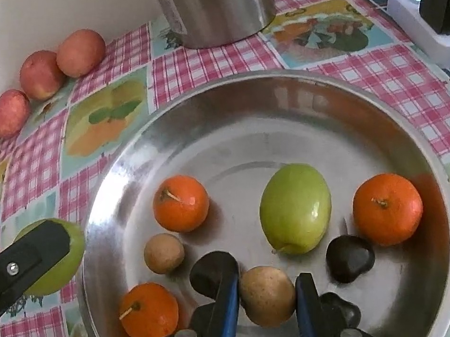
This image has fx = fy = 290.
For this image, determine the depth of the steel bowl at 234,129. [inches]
Roughly 8.4 inches
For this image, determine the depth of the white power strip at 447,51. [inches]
Roughly 7.6 inches
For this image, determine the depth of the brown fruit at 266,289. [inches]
Roughly 4.4 inches
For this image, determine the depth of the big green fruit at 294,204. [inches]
Roughly 5.7 inches
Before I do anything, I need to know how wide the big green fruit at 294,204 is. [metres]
Roughly 0.038 metres
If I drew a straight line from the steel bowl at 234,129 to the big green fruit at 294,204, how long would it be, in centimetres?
Roughly 9.6 centimetres
